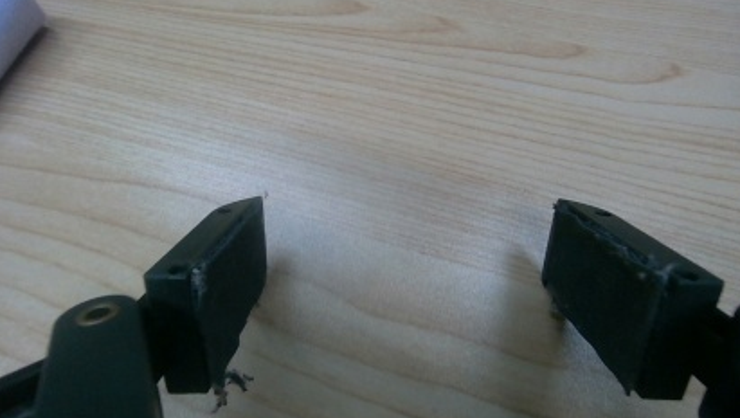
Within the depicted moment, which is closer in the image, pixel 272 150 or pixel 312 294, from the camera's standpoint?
pixel 312 294

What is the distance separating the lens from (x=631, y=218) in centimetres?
11.3

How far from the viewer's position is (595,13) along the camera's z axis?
155 millimetres

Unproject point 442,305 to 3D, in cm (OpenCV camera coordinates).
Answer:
(1.8, 2.5, 10.1)

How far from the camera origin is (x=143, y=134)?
0.413 ft

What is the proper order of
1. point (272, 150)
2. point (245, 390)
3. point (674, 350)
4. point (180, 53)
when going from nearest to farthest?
point (674, 350) < point (245, 390) < point (272, 150) < point (180, 53)

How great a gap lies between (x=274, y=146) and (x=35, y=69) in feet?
0.319

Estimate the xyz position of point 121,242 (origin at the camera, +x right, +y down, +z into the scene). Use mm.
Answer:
(-69, 9, 108)

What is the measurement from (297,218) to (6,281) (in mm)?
79

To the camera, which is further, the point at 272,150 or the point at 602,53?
the point at 602,53

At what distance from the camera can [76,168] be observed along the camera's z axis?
120mm

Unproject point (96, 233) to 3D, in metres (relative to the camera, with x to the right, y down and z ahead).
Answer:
(-0.078, 0.007, 0.110)

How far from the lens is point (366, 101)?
13.2cm

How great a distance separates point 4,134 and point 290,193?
98 millimetres

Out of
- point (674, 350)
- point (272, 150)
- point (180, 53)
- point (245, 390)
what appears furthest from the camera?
point (180, 53)

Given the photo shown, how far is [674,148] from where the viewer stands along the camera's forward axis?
0.124 m

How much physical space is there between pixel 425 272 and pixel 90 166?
0.107m

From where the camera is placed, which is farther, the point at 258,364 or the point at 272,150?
the point at 272,150

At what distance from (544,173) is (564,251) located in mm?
43

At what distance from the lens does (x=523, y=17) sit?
15.4 centimetres

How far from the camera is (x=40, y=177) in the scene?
0.118m

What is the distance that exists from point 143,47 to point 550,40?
15.3 centimetres

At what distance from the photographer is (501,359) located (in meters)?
0.095
